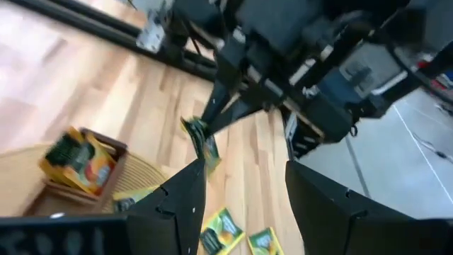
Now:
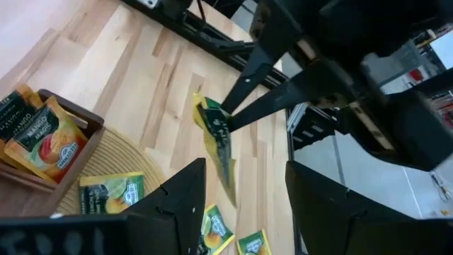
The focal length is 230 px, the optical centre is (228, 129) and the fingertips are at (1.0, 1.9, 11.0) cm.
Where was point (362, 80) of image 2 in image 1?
[288, 90]
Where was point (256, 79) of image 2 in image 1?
[219, 99]
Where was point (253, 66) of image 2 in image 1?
[216, 91]
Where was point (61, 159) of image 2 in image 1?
[99, 178]
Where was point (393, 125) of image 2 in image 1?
[309, 116]
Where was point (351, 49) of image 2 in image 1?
[282, 70]
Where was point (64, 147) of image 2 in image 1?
[101, 169]
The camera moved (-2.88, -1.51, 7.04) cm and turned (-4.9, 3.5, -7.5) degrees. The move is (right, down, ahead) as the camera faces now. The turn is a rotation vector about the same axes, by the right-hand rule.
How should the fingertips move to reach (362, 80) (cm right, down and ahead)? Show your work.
Match in image 1: (288, 90)
Lens distortion: small
Corrected for the turn = (288, 90) rotated by (4.9, -3.5, 7.5) degrees = (280, 78)
Shift in x = 280 - 362 = -82 px
Pixels from centre = 280 - 228 = 52 px
Depth = (focal length * move right - pixels from centre * move ahead) / shift = (230 * (-2.88) - 52 * 7.04) / (-82) = (-662.4 - 366.08) / (-82) = -1028.48 / (-82) = 12.5 cm
Right of the camera = (x - centre x) * depth / focal length = (362 - 228) * 12.5 / 230 = 7.3 cm
Down from the camera = (y - centre y) * depth / focal length = (80 - 129) * 12.5 / 230 = -2.7 cm
Offset = (right, down, depth) - fingertips = (7.3, -2.7, 12.5) - (1.0, 1.9, 11.0) = (6.3, -4.6, 1.5) cm
If I closed now, would that point be between the fingertips? no
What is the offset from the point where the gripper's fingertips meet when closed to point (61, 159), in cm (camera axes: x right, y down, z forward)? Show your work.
Match in image 1: (99, 178)
Lens distortion: small
Corrected for the turn = (99, 178) rotated by (4.9, -3.5, 7.5) degrees = (77, 141)
Shift in y = 141 - 159 = -18 px
Pixels from centre = 141 - 129 = 12 px
Depth = (focal length * move down - pixels from centre * move ahead) / shift = (230 * (-1.51) - 12 * 7.04) / (-18) = (-347.3 - 84.48) / (-18) = -431.78 / (-18) = 24.0 cm
Right of the camera: about -17.7 cm
Down from the camera: about 3.2 cm
Offset = (right, down, depth) - fingertips = (-17.7, 3.2, 24.0) - (1.0, 1.9, 11.0) = (-18.7, 1.3, 13.0) cm
If I closed now, would that point be between the fingertips? no
